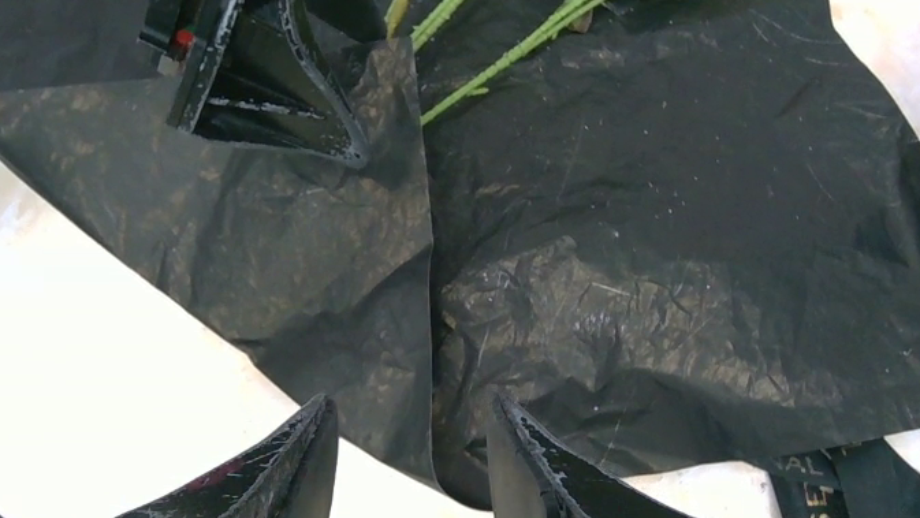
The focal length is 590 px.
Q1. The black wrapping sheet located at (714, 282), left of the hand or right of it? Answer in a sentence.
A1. The black wrapping sheet located at (714, 282) lies to the gripper's right.

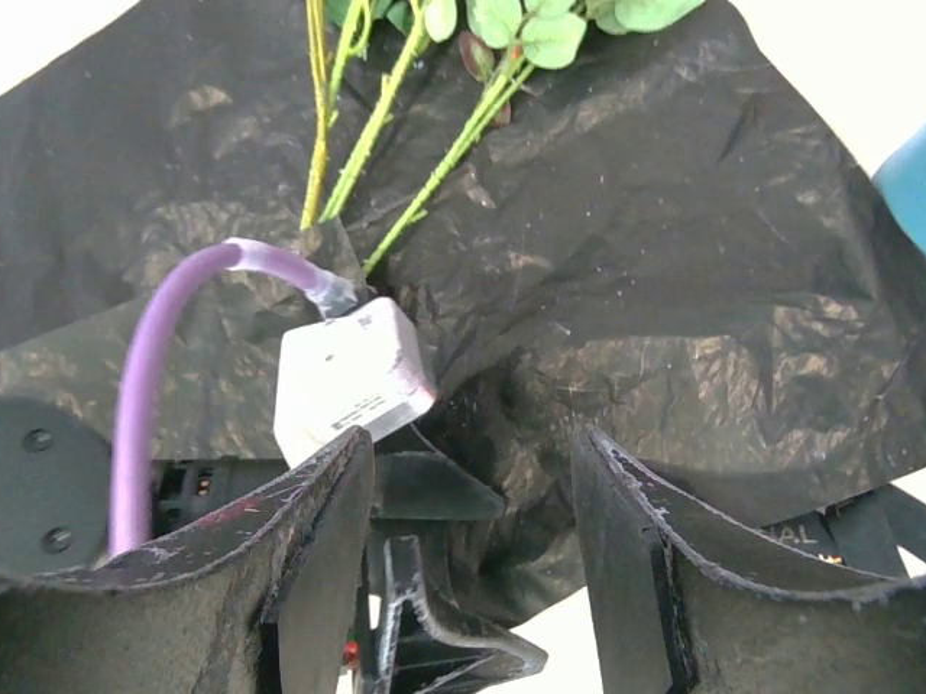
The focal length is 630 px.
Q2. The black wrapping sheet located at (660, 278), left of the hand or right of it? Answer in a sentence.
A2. The black wrapping sheet located at (660, 278) lies to the gripper's right.

